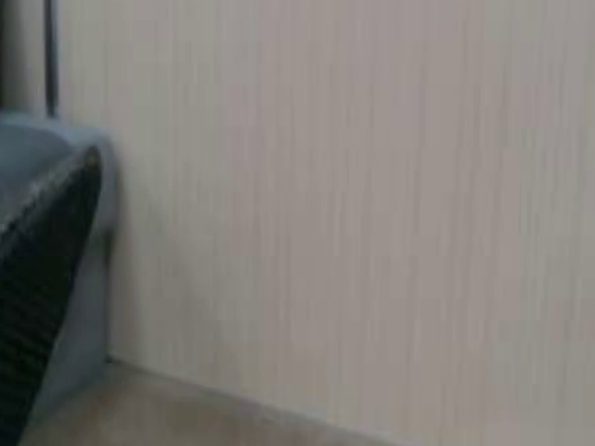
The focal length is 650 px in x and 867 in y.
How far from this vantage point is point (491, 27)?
2.351 feet

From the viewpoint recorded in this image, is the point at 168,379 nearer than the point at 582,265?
No

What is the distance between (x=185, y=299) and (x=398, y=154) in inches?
14.51

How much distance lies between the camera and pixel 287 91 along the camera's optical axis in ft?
2.760

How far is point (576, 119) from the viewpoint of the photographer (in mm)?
698

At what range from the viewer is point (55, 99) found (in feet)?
3.309

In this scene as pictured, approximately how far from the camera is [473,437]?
2.728 feet

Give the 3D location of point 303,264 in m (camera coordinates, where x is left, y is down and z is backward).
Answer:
(-0.010, 0.040, -0.884)

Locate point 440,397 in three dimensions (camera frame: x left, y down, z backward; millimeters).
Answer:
(-182, 163, -840)

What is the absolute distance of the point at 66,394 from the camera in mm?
947

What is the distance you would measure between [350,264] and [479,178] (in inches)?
7.46

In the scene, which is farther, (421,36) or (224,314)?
(224,314)

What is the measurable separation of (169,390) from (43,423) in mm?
169

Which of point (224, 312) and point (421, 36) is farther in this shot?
point (224, 312)

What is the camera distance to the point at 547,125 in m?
0.713

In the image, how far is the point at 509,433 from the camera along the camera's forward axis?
2.659ft

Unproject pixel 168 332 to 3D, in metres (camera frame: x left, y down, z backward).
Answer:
(0.190, 0.120, -1.006)

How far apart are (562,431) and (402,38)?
39.8 cm

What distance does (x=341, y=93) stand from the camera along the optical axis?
810 mm

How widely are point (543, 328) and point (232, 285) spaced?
417mm

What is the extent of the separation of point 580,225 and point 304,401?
0.410 meters
